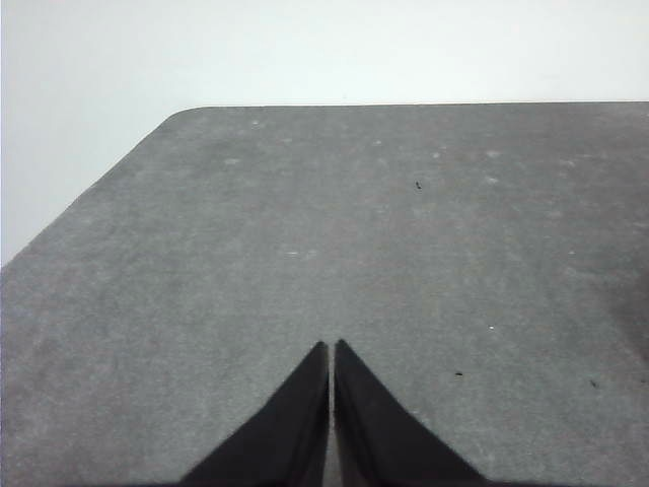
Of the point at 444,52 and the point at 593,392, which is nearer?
the point at 593,392

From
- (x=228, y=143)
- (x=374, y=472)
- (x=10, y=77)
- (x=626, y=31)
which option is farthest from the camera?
(x=10, y=77)

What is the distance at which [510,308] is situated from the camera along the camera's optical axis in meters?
0.308

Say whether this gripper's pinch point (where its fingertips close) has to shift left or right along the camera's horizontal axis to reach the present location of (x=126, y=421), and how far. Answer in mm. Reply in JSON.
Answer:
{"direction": "left", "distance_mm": 109}

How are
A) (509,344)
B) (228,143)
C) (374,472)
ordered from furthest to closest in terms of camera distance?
(228,143) > (509,344) > (374,472)

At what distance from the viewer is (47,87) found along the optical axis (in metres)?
0.687

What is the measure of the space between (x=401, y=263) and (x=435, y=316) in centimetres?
6.1

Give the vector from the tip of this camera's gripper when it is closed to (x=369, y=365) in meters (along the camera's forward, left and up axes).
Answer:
(0.146, -0.021, -0.041)

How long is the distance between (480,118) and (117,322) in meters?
0.526

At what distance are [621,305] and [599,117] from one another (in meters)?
0.417

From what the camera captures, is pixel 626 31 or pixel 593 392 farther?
pixel 626 31

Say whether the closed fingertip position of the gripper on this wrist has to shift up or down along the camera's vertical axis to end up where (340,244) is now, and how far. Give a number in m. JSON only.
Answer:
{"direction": "up", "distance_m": 0.030}

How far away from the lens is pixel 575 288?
32.4 cm

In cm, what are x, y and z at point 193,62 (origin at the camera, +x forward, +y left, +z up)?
(66.4, 19.9, 26.1)

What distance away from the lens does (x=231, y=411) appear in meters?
0.245

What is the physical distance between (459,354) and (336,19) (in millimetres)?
519

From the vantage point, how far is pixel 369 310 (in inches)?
12.18

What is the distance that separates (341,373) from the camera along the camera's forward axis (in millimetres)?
102

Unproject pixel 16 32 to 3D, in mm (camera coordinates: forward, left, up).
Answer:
(648, 445, 298)

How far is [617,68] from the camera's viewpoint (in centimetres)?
65.1

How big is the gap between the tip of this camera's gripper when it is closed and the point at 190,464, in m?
0.142

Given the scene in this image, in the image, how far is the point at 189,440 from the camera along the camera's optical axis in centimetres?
23.2

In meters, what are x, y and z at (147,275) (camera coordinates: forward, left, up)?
(0.348, 0.139, -0.024)

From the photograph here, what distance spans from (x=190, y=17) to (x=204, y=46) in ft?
0.127

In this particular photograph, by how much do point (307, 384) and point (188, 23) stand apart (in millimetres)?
666

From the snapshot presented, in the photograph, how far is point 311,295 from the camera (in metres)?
0.324

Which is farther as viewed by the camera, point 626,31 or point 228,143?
point 626,31
